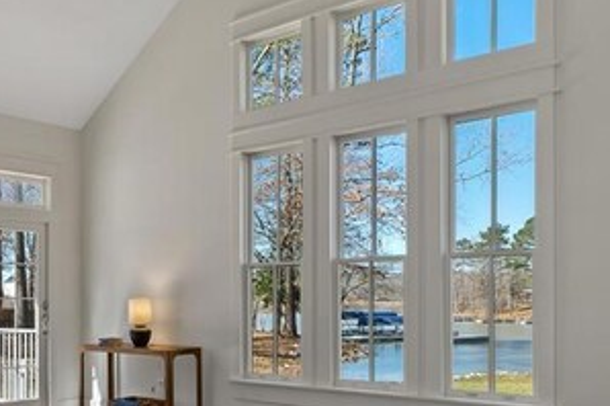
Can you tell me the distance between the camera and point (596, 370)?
413 centimetres

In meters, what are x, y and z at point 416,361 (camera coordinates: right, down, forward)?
(0.73, 1.06, 4.71)

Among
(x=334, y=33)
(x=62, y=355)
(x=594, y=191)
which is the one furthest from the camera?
(x=62, y=355)

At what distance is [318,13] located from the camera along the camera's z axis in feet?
18.0

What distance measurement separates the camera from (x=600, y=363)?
4.12 meters

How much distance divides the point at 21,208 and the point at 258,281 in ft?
8.14

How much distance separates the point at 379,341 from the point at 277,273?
1036 millimetres

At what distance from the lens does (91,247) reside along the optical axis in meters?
6.81

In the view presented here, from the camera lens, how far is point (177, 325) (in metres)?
6.00

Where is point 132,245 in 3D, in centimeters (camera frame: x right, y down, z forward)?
(-163, 39, 641)

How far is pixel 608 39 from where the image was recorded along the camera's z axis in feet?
14.2

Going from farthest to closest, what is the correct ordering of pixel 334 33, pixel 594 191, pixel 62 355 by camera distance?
pixel 62 355
pixel 334 33
pixel 594 191

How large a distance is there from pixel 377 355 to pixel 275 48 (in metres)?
2.58

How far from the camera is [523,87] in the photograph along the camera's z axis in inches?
179

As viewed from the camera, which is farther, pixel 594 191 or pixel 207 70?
pixel 207 70

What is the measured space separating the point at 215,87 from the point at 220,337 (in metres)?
2.10

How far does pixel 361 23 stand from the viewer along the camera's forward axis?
541 centimetres

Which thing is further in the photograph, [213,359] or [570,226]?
[213,359]

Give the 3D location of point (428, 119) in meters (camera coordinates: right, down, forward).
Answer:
(0.79, -0.52, 4.88)

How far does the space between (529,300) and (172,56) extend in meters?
3.68

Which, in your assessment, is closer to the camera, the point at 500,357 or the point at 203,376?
the point at 500,357

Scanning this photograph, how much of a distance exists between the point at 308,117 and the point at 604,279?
2344 millimetres

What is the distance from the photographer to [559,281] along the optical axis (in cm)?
430
